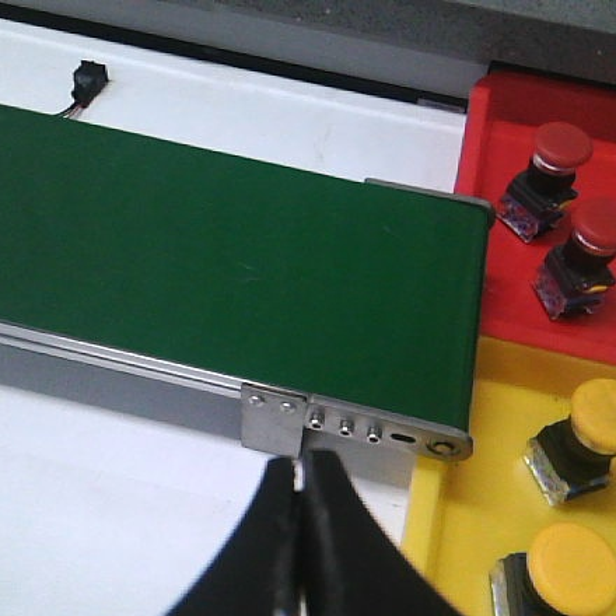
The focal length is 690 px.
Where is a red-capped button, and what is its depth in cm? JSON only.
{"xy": [562, 143], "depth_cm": 42.8}
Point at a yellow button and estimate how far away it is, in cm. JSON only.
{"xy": [571, 563], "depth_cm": 28.2}
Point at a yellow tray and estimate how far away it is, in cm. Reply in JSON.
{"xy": [478, 510], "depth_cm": 37.1}
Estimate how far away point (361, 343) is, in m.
0.349
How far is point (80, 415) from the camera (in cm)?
39.2
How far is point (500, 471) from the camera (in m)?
0.385
